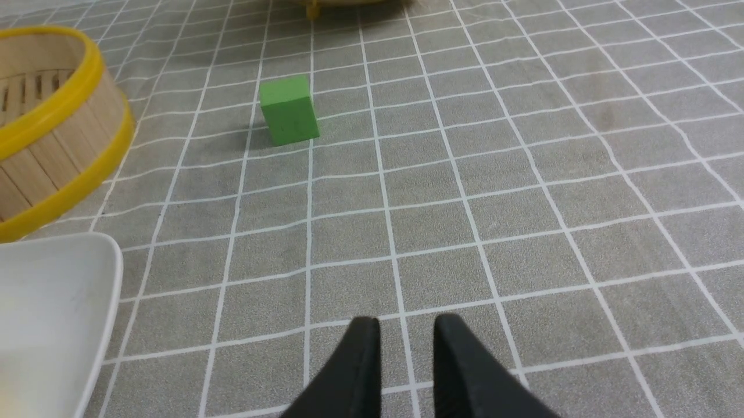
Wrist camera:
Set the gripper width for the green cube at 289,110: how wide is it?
Roughly 0.035 m
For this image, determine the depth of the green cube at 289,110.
Roughly 0.373 m
